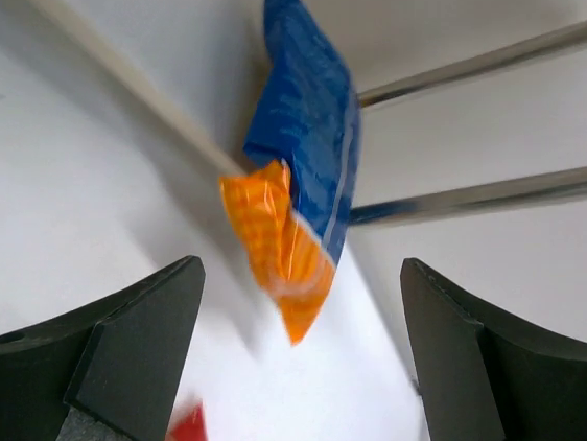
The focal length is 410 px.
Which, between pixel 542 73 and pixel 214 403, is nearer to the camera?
pixel 214 403

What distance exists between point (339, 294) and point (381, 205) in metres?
0.234

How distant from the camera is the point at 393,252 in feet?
2.146

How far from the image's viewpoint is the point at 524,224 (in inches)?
21.16

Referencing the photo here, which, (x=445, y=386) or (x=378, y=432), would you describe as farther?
(x=378, y=432)

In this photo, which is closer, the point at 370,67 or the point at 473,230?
the point at 370,67

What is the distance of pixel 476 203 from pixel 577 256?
1.055 feet

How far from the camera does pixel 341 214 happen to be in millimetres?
323

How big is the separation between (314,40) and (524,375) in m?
0.309

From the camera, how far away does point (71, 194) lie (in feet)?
0.890

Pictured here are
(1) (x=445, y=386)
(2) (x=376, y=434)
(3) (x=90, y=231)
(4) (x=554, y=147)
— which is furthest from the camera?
(2) (x=376, y=434)

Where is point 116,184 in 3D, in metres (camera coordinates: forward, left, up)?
(0.300, 0.127, 0.026)

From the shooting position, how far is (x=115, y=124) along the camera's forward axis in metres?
0.306

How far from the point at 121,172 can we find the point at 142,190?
0.021m

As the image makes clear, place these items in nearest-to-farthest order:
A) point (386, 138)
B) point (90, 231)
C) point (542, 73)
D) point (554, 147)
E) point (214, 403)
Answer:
point (90, 231) → point (214, 403) → point (542, 73) → point (554, 147) → point (386, 138)

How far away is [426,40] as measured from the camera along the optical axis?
0.443 m

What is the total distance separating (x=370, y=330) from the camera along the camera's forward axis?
655 millimetres

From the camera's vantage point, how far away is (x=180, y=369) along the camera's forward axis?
132mm

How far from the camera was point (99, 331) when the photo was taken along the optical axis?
8.5 centimetres

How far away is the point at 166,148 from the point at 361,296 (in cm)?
40.9

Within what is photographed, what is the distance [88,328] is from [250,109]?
0.274m

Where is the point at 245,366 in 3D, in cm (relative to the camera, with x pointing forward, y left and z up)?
(39.1, 4.4, -13.8)

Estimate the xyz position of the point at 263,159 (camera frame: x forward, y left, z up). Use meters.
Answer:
(0.276, 0.020, 0.041)
